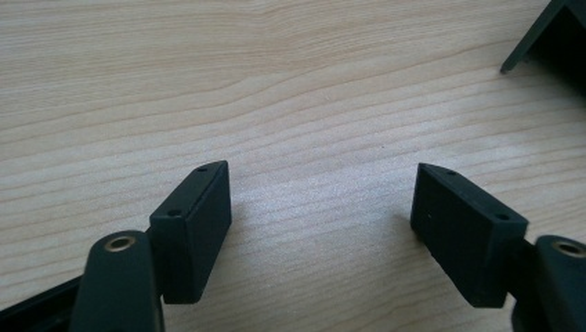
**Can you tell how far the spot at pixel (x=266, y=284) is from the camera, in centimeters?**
The spot at pixel (x=266, y=284) sits about 10.0 cm away.

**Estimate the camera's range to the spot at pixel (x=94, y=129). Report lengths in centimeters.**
The spot at pixel (x=94, y=129) sits about 12.8 cm away.

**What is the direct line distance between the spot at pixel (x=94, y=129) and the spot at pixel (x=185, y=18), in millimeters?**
Estimated: 79 mm.

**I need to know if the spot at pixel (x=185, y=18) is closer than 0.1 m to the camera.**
No

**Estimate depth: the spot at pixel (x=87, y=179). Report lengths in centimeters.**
I'd say 11.7 cm.

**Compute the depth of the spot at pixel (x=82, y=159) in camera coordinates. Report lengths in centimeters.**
I'd say 12.1 cm.

